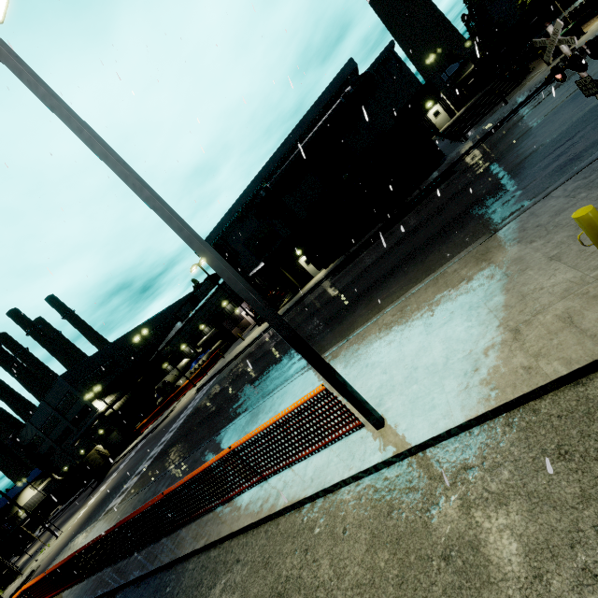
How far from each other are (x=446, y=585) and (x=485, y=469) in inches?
48.1

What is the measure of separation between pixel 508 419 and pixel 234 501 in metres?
6.28

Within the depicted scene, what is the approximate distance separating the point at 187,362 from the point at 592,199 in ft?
164

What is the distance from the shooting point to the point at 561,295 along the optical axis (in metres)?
4.39

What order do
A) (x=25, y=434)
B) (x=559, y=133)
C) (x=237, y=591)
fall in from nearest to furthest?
(x=237, y=591) → (x=559, y=133) → (x=25, y=434)

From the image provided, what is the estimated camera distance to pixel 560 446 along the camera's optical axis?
3.08 meters

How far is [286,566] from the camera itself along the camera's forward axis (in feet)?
15.1

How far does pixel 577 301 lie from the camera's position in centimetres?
409

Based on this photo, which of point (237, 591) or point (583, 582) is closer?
point (583, 582)

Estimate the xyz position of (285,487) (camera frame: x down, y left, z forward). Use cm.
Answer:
(376, 27, 597)

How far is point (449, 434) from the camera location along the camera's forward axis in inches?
162

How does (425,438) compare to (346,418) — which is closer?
(425,438)

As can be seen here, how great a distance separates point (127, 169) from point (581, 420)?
21.3ft

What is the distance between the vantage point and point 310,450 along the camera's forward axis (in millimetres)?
6059

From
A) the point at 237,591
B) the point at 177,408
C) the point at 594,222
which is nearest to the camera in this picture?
the point at 594,222

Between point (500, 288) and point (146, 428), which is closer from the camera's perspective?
point (500, 288)

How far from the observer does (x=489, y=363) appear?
4430 millimetres

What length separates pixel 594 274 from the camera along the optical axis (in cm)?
422

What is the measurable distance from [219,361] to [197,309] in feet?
30.5

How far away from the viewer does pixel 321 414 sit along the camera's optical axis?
5707mm

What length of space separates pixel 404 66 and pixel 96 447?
75258mm

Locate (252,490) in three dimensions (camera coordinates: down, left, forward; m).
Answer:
(4.39, 1.06, 6.87)

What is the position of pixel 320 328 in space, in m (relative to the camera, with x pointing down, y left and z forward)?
(1.43, -1.02, 14.55)
